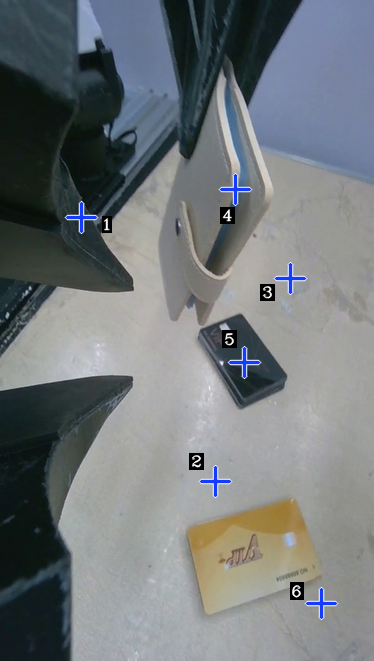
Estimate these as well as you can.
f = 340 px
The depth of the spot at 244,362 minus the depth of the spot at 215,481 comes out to 0.052m.
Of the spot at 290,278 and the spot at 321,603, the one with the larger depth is the spot at 290,278.
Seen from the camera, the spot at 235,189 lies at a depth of 0.128m.
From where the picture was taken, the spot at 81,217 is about 0.084m away.
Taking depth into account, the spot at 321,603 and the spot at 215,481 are 0.112m apart.
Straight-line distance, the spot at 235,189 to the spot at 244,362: 0.228m.
